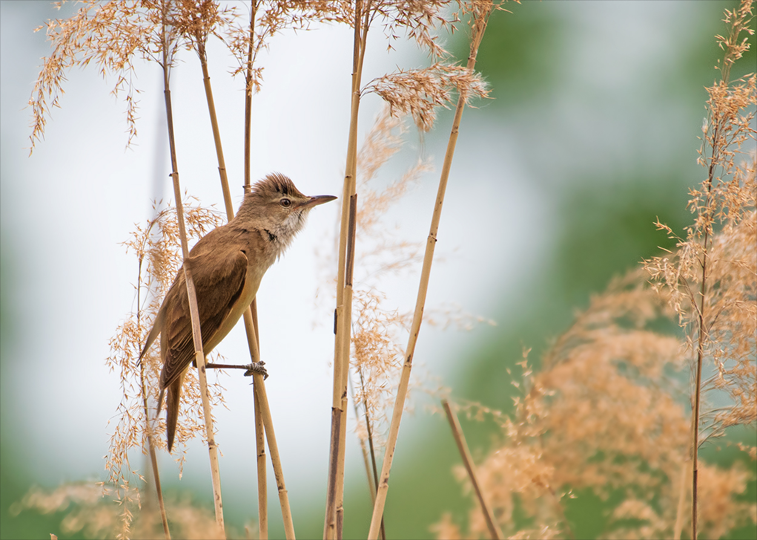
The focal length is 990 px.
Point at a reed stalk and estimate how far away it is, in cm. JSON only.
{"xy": [153, 446], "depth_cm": 61.0}
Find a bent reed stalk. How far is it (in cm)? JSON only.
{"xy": [424, 282], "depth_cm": 61.0}
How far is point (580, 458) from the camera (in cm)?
71.2
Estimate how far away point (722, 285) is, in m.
0.656
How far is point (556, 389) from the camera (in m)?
0.753
